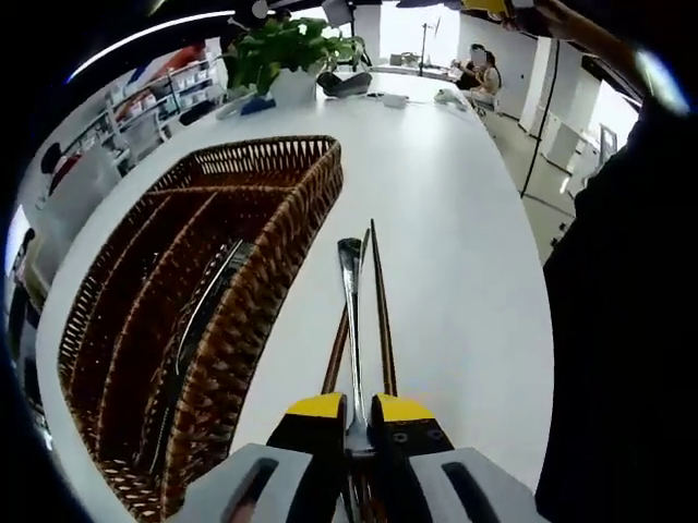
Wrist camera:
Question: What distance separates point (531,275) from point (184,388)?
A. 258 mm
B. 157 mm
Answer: A. 258 mm

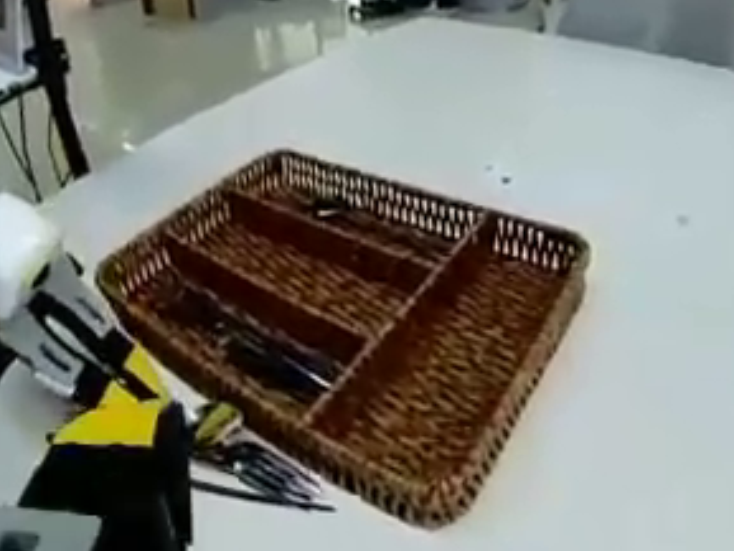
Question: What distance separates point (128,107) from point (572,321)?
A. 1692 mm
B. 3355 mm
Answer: B. 3355 mm

